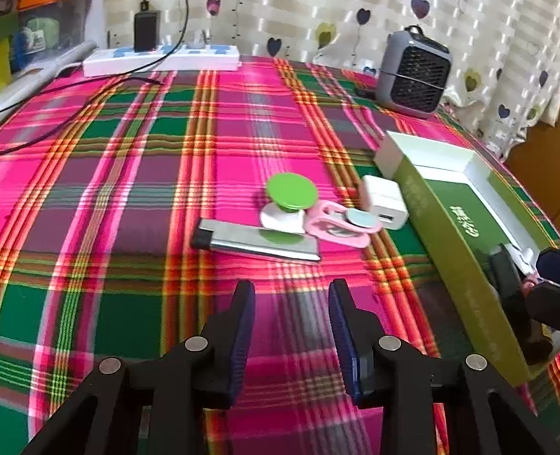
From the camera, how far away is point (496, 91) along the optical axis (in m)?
0.690

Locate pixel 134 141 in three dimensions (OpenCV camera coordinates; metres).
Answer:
(-0.134, -0.077, 0.235)

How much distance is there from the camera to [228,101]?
318mm

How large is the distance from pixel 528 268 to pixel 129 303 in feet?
0.976

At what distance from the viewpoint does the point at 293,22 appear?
54.9 cm

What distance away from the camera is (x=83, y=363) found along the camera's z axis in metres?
0.111

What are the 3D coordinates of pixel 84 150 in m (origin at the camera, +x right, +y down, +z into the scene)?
(-0.180, -0.068, 0.216)

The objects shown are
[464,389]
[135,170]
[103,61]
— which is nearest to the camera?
[464,389]

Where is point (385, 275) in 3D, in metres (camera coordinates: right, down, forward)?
(0.071, 0.033, 0.185)

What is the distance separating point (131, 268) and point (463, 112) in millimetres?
1001

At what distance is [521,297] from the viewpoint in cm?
14.4

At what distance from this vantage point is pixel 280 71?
1.429 feet

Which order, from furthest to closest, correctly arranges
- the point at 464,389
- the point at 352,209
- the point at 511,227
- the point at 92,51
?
the point at 92,51 > the point at 511,227 > the point at 352,209 > the point at 464,389

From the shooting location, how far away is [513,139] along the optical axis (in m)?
0.773

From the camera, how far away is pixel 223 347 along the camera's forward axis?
0.080 metres

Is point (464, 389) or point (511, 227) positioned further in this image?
point (511, 227)

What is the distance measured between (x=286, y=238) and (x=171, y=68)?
1.161 ft

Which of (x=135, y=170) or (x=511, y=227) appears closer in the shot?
(x=135, y=170)

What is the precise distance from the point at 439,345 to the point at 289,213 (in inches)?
5.16

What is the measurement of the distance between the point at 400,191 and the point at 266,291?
0.491ft

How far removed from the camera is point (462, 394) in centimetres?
5.7

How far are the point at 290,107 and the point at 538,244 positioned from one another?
1.071ft

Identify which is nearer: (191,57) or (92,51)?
(191,57)
